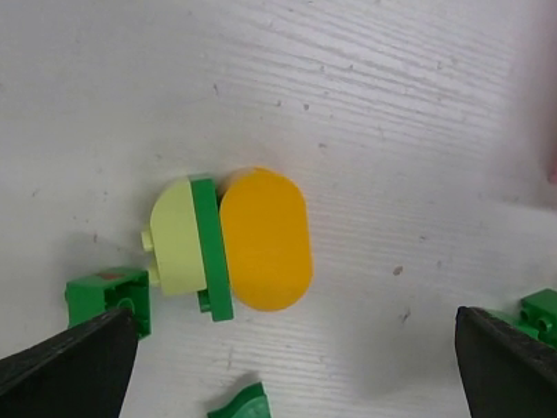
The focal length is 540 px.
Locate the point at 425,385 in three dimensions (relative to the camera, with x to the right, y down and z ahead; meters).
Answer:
(0.085, 0.102, 0.301)

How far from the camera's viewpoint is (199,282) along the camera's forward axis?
0.236 meters

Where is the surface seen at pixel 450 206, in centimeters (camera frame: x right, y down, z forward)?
(9.3, -0.1, 28.8)

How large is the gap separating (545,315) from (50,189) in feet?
0.853

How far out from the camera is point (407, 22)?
27.1 cm

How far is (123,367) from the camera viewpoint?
143 mm

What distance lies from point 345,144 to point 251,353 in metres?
0.118

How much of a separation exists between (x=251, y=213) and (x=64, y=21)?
0.113 m

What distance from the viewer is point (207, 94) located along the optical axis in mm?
257

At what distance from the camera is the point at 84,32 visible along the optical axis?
24.4 cm

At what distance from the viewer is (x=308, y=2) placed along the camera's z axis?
0.260 meters

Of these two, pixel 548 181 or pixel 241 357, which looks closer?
pixel 241 357

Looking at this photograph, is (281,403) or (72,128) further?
(281,403)

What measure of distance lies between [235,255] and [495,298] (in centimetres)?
16.2

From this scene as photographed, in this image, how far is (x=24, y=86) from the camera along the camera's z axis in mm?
242

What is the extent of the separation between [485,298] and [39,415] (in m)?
0.260

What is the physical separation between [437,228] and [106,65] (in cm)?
18.1

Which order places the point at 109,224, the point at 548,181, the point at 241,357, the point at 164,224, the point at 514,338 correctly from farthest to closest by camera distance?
the point at 548,181
the point at 241,357
the point at 109,224
the point at 164,224
the point at 514,338

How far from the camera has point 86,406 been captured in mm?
119

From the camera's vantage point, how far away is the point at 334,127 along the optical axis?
10.65 inches

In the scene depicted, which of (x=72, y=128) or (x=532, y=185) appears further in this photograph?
(x=532, y=185)

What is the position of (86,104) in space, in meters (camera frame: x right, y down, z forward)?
(-0.084, -0.045, 0.247)

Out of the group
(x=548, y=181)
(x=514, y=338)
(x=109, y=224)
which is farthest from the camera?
(x=548, y=181)
